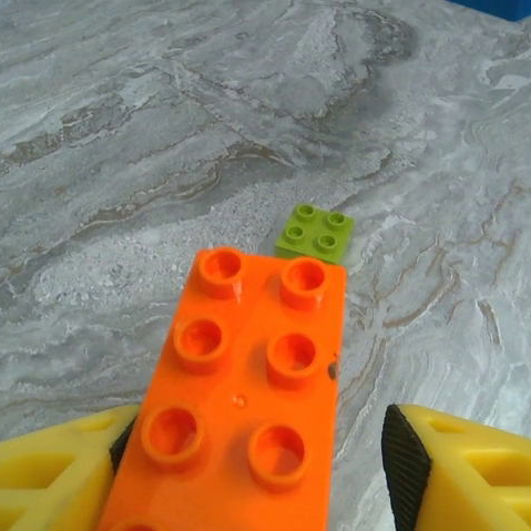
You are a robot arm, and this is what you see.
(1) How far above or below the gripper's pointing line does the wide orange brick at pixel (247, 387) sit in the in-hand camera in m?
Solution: 0.023 up
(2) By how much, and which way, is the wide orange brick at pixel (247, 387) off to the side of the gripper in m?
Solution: 0.004 left
